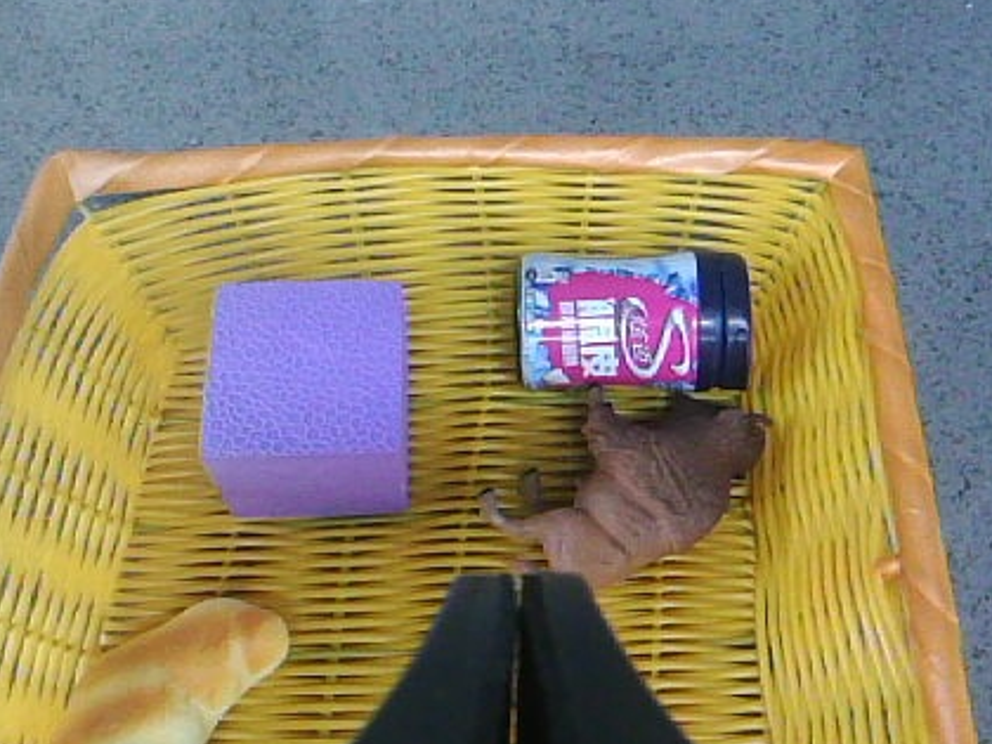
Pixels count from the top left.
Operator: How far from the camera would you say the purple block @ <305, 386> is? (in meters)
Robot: I'd estimate 0.358 m.
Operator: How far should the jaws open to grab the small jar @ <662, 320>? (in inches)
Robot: My estimate is 1.7 in.
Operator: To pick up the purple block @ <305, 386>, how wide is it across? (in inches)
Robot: Probably around 2.4 in.
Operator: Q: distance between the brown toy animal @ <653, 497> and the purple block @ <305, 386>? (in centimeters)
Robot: That's roughly 11.5 cm.
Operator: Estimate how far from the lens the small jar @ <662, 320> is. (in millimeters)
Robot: The camera is 386 mm from the small jar @ <662, 320>.
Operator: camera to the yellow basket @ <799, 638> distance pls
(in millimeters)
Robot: Depth: 357 mm.
